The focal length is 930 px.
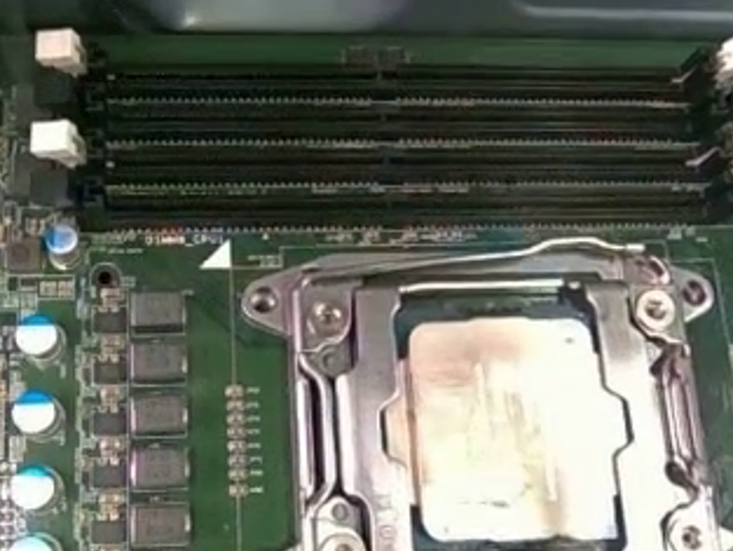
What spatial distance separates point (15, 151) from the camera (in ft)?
0.636

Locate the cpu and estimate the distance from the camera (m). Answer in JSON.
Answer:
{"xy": [518, 432], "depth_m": 0.187}

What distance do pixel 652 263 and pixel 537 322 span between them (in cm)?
3.2

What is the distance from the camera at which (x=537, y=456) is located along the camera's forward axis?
187 mm

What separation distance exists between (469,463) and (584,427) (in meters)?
0.025

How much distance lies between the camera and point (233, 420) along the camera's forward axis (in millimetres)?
186

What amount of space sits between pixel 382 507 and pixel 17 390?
76 millimetres

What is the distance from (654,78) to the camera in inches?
8.68

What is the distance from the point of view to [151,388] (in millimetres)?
183

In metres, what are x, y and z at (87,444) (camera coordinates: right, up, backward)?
(-0.055, -0.033, -0.179)

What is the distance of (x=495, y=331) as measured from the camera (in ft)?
0.631

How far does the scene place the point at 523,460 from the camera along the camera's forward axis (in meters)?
0.186

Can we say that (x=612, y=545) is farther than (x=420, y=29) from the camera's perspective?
No

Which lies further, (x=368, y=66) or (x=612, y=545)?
(x=368, y=66)

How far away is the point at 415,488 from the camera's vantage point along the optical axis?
7.17 inches

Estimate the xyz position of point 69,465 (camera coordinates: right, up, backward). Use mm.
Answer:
(-58, -37, -178)

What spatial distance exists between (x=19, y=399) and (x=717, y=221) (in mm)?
156
